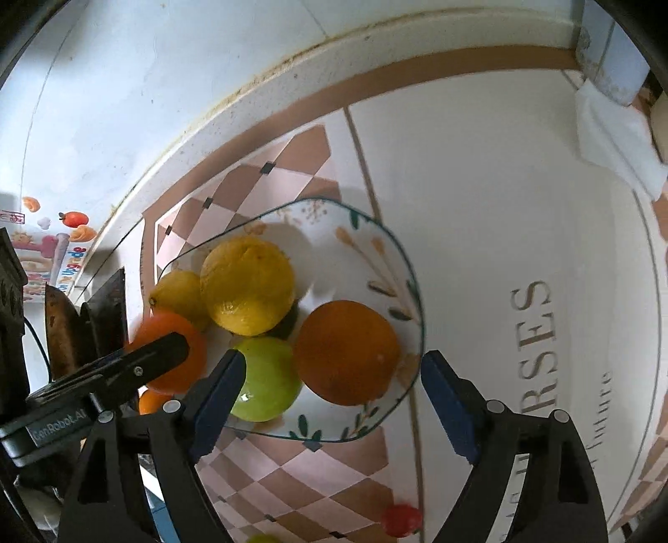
How much farther into the scene does pixel column 349, row 471 lie than pixel column 226, row 397 (cm)? Leave out the unit.
Answer: 7.9
depth of pixel column 207, row 397
I need it in cm. Leave out the unit.
Answer: 7.5
what is distance of pixel column 412, row 126 to the camera
I need it in cm. Leave out the unit.
Answer: 16.1
Find the depth of pixel column 436, row 294. I need it in cm. Leave out the unit.
Answer: 15.2
Check: pixel column 479, row 116 nearer than 8.4 cm to camera?
Answer: No.
